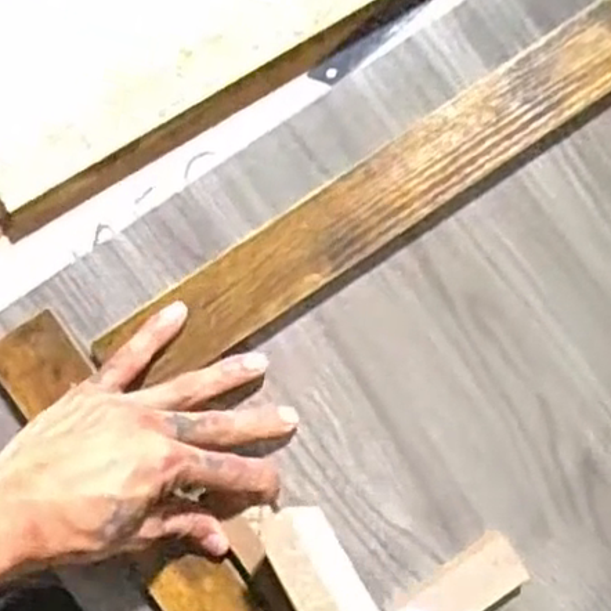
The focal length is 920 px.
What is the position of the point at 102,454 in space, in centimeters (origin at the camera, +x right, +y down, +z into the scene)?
(-9.9, 7.3, 44.3)

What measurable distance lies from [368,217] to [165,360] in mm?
137

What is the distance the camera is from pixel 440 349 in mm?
532

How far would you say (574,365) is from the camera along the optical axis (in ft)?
1.765

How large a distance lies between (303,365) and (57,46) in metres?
0.227

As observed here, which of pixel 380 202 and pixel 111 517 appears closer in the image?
pixel 111 517

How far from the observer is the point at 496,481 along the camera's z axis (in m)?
0.537

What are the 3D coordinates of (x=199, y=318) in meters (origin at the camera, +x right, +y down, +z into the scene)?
(-0.058, 0.008, 0.507)

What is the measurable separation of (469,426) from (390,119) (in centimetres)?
18.1

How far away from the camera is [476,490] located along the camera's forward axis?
53.7cm

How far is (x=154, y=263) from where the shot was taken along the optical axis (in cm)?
52.1

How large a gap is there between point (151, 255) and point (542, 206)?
0.743 feet

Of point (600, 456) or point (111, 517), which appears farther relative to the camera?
point (600, 456)

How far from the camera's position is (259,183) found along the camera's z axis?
0.526 meters

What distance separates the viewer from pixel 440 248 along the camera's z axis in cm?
53.2

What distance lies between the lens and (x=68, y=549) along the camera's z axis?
0.425m

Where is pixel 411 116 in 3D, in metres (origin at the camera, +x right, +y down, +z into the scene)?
(0.059, -0.105, 0.524)

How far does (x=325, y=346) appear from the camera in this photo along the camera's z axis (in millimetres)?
525

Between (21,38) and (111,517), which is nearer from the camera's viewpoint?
(111,517)

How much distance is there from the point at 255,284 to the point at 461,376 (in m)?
0.132

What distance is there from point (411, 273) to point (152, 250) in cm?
14.8
